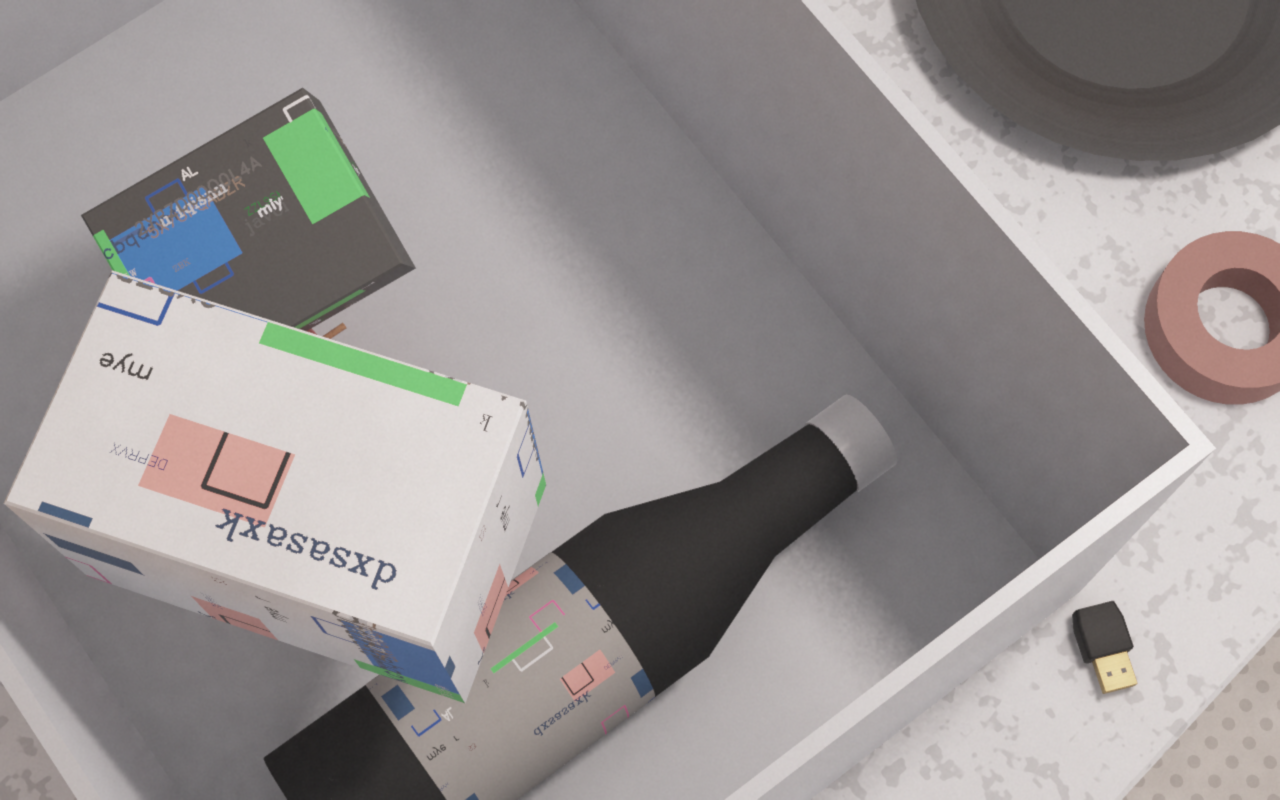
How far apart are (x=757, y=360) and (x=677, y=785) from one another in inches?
6.23

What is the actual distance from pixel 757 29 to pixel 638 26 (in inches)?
4.21

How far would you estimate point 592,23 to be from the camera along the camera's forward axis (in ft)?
2.521

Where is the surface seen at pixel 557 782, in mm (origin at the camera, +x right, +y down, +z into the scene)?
(-28, 131, 673)

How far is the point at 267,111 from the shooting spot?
0.607m

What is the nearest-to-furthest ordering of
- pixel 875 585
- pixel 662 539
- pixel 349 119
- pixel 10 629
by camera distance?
pixel 10 629 → pixel 662 539 → pixel 875 585 → pixel 349 119

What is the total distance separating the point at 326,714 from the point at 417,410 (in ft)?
0.524

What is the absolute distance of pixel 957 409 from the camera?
2.227 ft

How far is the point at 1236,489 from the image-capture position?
71.2cm

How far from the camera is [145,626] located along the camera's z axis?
27.15 inches

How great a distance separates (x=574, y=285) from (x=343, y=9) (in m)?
0.148

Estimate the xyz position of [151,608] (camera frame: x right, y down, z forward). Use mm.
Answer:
(-172, 74, 692)

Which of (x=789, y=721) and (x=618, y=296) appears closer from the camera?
(x=789, y=721)

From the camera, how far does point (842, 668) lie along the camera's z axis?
686 millimetres

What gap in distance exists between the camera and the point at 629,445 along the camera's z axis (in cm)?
71.2

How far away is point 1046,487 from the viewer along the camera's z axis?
0.651 meters

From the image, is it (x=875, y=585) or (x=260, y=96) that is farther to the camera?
(x=260, y=96)
